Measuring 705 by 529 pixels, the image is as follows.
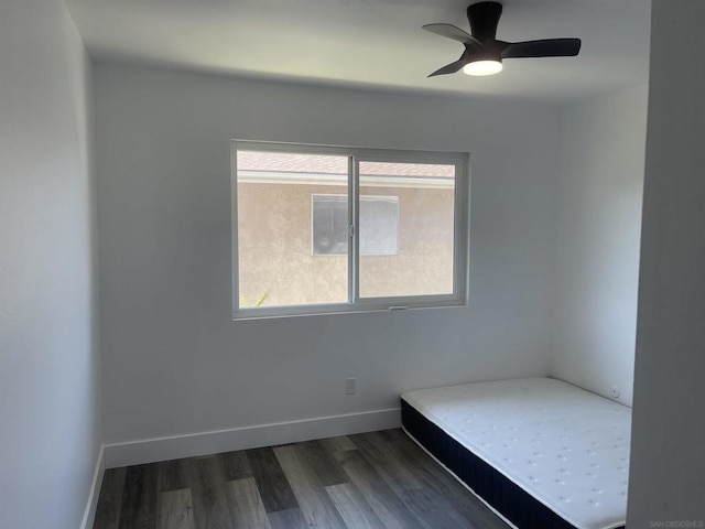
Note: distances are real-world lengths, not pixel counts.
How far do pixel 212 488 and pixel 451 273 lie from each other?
2258 mm

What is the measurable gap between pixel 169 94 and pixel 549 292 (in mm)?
3206

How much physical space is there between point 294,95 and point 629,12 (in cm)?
195

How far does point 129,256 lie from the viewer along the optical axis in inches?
119

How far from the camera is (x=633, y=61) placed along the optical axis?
9.21ft

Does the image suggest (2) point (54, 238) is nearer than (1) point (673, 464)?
No

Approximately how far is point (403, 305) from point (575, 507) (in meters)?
1.83

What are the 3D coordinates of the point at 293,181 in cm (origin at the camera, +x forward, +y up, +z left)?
(342, 58, 41)

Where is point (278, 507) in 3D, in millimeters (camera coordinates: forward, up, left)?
(2652, -1307, 400)

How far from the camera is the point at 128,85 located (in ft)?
9.64

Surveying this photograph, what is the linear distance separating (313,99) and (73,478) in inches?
99.9

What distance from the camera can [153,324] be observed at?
309 cm

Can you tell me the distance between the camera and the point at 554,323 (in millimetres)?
4086

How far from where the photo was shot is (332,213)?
3537 millimetres

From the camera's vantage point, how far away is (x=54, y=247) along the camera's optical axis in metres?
1.79

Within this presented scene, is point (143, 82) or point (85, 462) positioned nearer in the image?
point (85, 462)

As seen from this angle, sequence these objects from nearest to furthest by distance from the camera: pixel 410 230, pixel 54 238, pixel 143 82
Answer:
1. pixel 54 238
2. pixel 143 82
3. pixel 410 230

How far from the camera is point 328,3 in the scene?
2.08m

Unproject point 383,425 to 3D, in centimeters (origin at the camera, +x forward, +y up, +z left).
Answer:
(367, -120, -23)

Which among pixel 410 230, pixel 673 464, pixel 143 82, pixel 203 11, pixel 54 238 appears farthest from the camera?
pixel 410 230

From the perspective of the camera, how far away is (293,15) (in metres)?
2.21

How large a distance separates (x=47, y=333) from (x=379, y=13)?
1.83 meters

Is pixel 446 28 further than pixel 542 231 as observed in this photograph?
No
